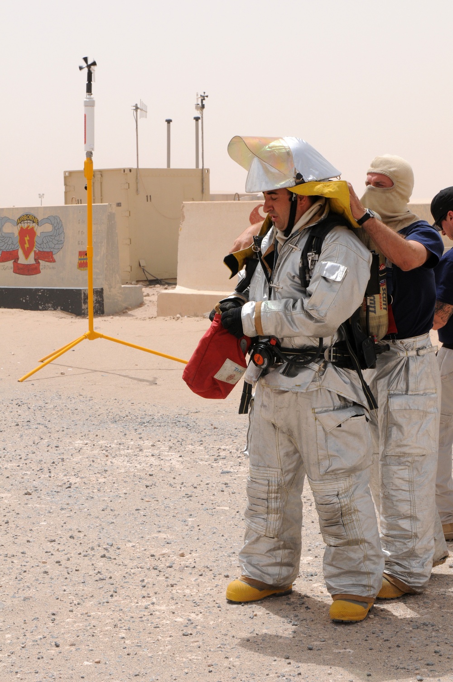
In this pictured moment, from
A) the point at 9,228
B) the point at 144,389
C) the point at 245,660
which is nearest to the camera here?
the point at 245,660

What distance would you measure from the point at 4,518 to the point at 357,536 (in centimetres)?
217

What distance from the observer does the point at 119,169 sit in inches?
661

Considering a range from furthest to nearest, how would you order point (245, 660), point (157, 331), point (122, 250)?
point (122, 250), point (157, 331), point (245, 660)

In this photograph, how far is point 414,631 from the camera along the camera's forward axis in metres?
2.89

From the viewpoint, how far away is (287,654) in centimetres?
276

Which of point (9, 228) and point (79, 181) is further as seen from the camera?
point (79, 181)

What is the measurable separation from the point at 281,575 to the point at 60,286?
10212 mm

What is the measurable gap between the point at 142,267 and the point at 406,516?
1450 centimetres

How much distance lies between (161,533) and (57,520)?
2.02 feet

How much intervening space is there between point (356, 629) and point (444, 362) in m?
1.44

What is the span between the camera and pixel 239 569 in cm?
356

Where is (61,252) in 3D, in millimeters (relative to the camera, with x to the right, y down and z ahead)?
(-2823, -1510, 12781)

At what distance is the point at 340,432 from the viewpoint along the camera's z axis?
288cm

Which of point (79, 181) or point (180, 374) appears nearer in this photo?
point (180, 374)

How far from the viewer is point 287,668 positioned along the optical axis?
2.66 meters

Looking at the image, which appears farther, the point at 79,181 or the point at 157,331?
the point at 79,181

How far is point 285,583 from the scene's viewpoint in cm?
321

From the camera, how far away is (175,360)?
766cm

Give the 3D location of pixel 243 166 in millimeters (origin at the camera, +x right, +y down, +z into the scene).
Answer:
(72, -717, 3062)

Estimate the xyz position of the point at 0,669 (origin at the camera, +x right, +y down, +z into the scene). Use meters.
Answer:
(-0.81, 1.18, 2.69)

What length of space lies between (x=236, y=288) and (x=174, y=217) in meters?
14.5
